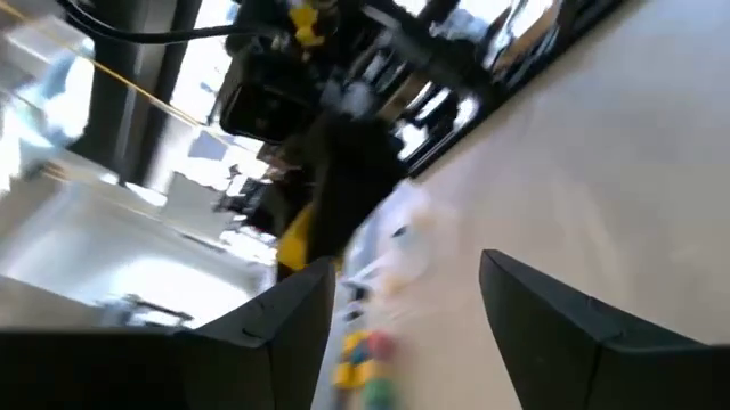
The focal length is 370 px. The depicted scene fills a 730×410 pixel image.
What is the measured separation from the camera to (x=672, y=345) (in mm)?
56

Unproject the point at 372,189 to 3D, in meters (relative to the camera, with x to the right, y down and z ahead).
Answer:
(0.002, -0.011, 0.208)

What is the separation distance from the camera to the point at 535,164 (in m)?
0.536

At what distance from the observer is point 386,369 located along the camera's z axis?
0.541 metres

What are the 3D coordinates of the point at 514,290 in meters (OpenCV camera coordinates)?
(0.035, 0.020, 0.089)

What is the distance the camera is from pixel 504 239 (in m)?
0.507

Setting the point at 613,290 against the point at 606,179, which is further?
the point at 606,179

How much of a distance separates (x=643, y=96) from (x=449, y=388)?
41.9 centimetres

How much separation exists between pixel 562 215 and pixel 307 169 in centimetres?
34.7

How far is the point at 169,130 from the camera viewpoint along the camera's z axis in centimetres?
415.0

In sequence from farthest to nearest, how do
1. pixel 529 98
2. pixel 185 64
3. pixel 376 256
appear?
pixel 185 64 → pixel 376 256 → pixel 529 98

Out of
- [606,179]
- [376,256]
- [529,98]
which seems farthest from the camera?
[376,256]

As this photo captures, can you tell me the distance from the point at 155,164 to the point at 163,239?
921 millimetres

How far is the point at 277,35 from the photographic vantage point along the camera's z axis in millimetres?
254

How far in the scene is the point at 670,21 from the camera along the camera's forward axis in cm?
45.8

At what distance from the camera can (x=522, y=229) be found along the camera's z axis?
48.8 centimetres

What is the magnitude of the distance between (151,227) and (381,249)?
15.041 ft

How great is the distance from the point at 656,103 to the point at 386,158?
385 mm

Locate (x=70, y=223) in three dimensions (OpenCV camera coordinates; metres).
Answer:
(-3.357, 0.161, 4.115)

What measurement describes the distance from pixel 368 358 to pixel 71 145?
16.375 ft

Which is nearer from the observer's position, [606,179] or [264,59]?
[264,59]

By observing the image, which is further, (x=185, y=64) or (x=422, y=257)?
(x=185, y=64)

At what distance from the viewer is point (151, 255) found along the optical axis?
437.3 cm
